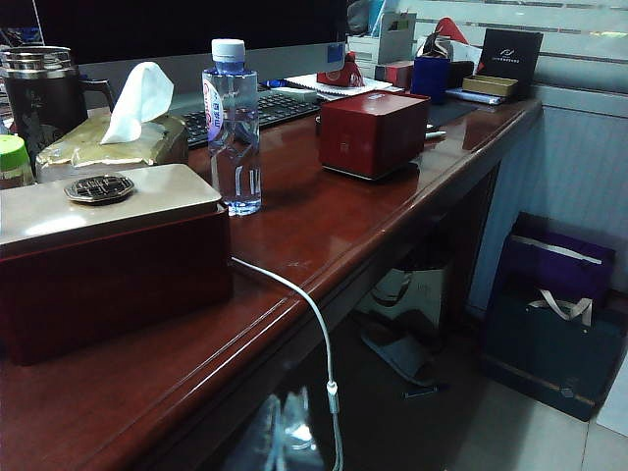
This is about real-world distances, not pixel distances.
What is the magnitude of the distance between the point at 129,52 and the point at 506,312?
43.58 inches

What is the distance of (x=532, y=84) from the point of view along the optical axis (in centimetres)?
118.8

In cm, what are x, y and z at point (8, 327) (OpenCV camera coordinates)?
(-19.5, 5.9, 28.0)

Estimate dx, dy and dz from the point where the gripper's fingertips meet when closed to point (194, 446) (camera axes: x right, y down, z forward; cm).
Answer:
(-7.1, 10.0, 19.3)

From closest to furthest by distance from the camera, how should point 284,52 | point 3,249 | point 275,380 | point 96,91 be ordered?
1. point 3,249
2. point 275,380
3. point 96,91
4. point 284,52

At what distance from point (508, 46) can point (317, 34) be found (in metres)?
0.527

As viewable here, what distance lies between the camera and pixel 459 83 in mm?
1158

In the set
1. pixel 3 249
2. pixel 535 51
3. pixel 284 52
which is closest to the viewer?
pixel 3 249

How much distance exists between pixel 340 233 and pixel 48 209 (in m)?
0.275

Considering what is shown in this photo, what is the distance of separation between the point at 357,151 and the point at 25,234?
41.0 cm

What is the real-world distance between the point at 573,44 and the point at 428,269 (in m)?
0.681

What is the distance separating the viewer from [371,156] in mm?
583

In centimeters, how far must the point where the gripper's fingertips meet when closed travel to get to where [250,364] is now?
23.8

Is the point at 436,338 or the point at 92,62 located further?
the point at 436,338

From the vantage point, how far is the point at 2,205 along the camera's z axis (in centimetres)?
30.1

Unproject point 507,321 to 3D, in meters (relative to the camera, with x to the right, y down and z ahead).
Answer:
(0.527, 0.245, 1.254)

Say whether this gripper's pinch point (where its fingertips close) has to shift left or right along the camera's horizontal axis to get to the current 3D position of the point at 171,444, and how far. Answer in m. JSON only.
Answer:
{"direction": "left", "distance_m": 0.080}

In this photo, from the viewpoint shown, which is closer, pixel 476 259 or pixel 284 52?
pixel 284 52

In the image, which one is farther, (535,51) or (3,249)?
(535,51)

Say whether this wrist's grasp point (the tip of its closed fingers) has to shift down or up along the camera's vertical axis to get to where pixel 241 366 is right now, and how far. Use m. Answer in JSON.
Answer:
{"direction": "down", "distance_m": 0.056}

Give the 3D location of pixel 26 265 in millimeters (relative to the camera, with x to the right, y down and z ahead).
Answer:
(-177, 19, 270)

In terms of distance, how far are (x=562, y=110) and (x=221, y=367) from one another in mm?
1168

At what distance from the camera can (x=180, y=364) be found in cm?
30.4

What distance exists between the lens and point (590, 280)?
1.180 metres

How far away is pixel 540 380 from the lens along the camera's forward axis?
1.251 meters

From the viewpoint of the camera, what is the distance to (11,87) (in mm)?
514

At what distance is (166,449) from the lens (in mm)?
267
